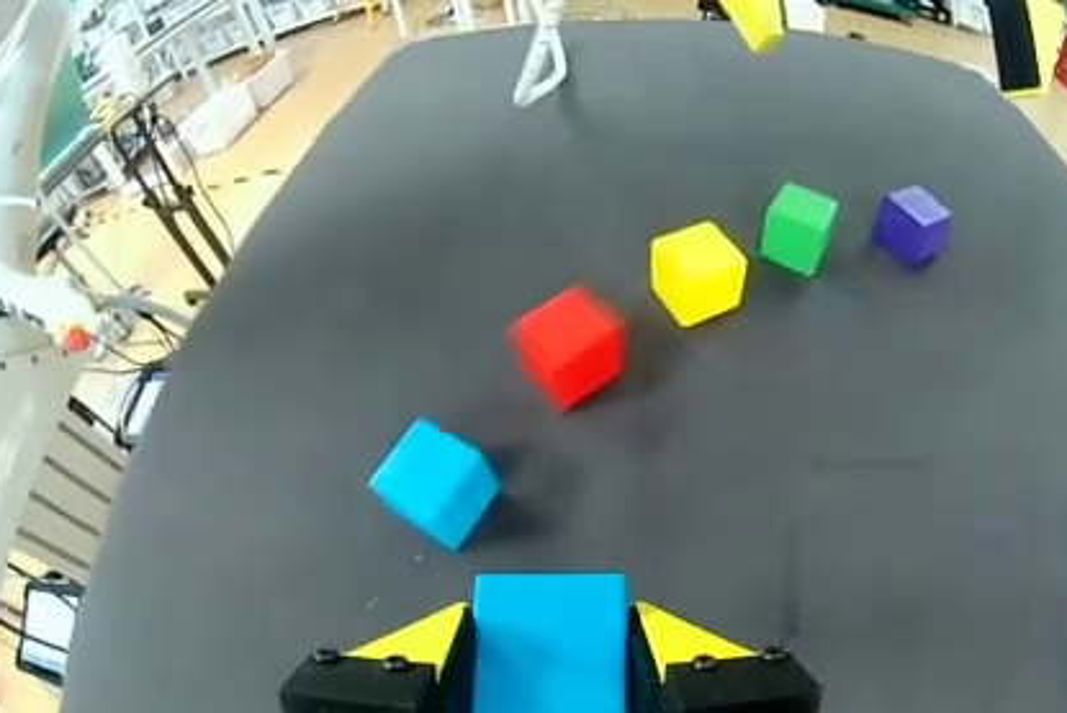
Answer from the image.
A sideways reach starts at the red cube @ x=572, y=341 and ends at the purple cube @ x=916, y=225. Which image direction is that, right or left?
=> right
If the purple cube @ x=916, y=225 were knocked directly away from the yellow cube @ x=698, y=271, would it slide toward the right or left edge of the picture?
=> right
